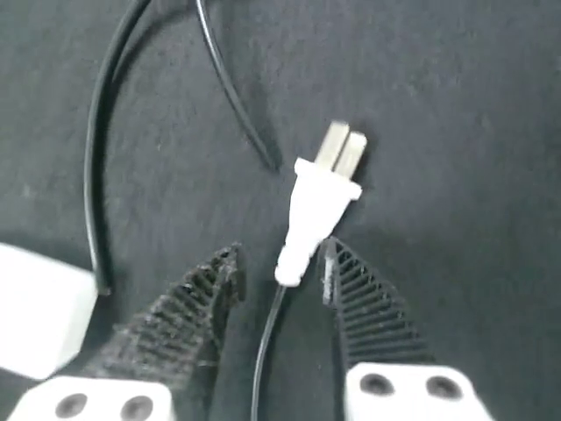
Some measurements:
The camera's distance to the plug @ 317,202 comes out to 13 cm.
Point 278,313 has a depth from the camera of 14 cm.
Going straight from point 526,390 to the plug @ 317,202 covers 10 cm.
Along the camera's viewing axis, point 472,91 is 14 cm out.
